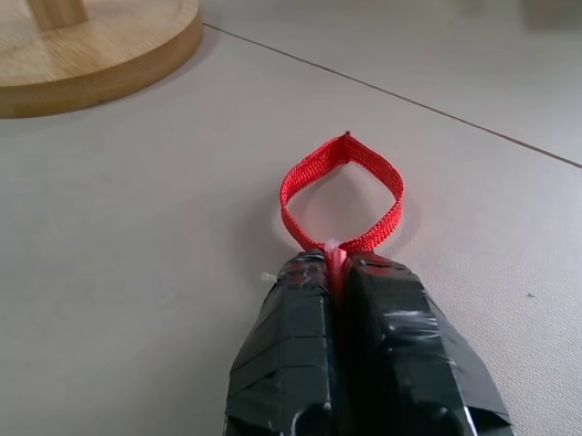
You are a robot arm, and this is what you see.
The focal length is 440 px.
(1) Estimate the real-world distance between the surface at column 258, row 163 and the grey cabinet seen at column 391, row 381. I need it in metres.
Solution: Not in frame.
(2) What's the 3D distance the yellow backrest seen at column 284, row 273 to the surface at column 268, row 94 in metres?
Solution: No yellow backrest visible.
